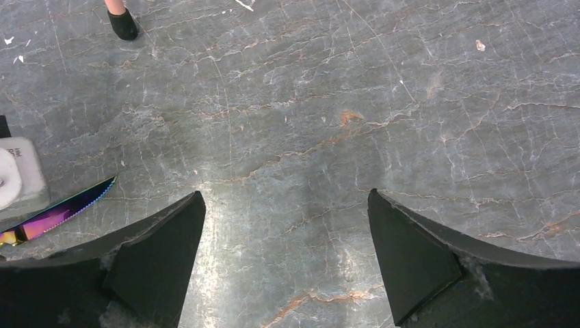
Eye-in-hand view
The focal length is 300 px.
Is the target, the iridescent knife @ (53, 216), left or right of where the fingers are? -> left
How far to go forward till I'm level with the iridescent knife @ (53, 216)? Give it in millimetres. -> 56
